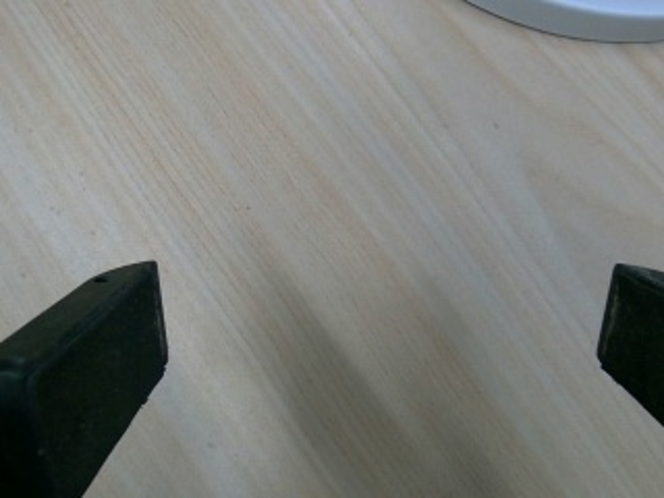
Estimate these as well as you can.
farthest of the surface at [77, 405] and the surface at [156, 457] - the surface at [156, 457]
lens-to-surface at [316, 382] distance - 13.2 cm
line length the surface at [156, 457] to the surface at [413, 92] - 13.4 cm
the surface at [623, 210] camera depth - 13.7 cm
